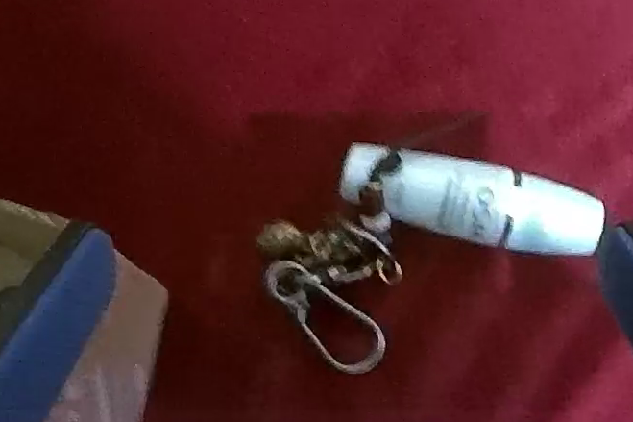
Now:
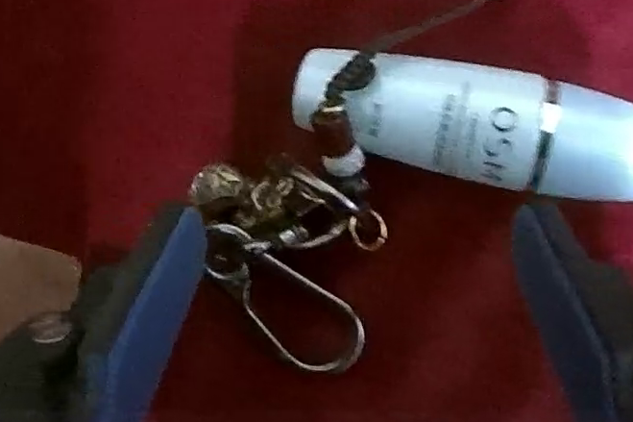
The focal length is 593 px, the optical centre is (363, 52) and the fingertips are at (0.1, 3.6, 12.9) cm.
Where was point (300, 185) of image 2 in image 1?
[346, 236]
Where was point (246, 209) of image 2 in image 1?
[303, 252]
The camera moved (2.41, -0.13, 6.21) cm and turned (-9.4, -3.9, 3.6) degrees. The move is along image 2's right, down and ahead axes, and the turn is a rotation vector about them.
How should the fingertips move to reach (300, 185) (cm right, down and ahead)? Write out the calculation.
Same point in image 1: (346, 236)
Lens distortion: small
Without the rotation = (346, 236) rotated by (9.4, 3.9, -3.6) degrees = (395, 133)
Shift in x = 395 - 300 = 95 px
Pixels from centre = 395 - 363 = 32 px
Depth = (focal length * move right - pixels from centre * move ahead) / shift = (593 * 2.41 - 32 * 6.21) / 95 = (1429.13 - 198.72) / 95 = 1230.41 / 95 = 13.0 cm
Right of the camera = (x - centre x) * depth / focal length = (300 - 363) * 13.0 / 593 = -1.4 cm
Down from the camera = (y - centre y) * depth / focal length = (185 - 52) * 13.0 / 593 = 2.9 cm
From the fingertips = (right, down, depth) - fingertips = (-1.4, 2.9, 13.0) - (0.1, 3.6, 12.9) = (-1.5, -0.7, 0.1) cm
If I closed now, would that point be between the fingertips? yes
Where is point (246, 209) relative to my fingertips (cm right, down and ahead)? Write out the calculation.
Same point in image 1: (303, 252)
Lens distortion: small
Without the rotation = (303, 252) rotated by (9.4, 3.9, -3.6) degrees = (354, 150)
Shift in x = 354 - 246 = 108 px
Pixels from centre = 354 - 363 = -9 px
Depth = (focal length * move right - pixels from centre * move ahead) / shift = (593 * 2.41 - (-9) * 6.21) / 108 = (1429.13 - (-55.89)) / 108 = 1485.02 / 108 = 13.8 cm
Right of the camera: about -2.8 cm
Down from the camera: about 3.8 cm
From the fingertips = (right, down, depth) - fingertips = (-2.8, 3.8, 13.8) - (0.1, 3.6, 12.9) = (-2.9, 0.2, 0.9) cm
If I closed now, would that point be between the fingertips? maybe
